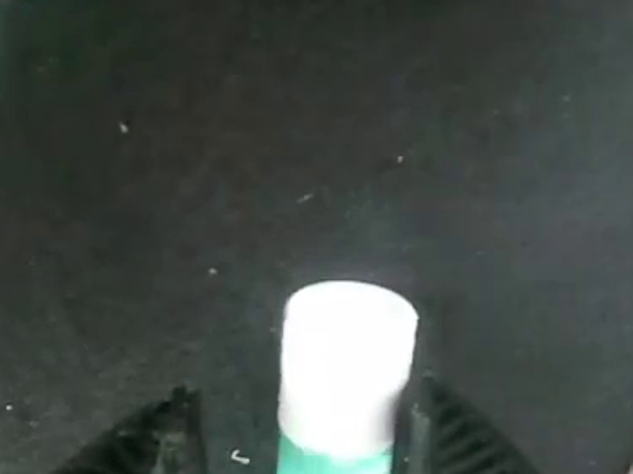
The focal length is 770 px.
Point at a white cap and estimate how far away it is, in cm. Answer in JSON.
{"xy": [350, 332], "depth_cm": 12.5}
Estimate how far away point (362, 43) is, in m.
0.112
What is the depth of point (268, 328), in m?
0.135
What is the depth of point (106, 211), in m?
0.126
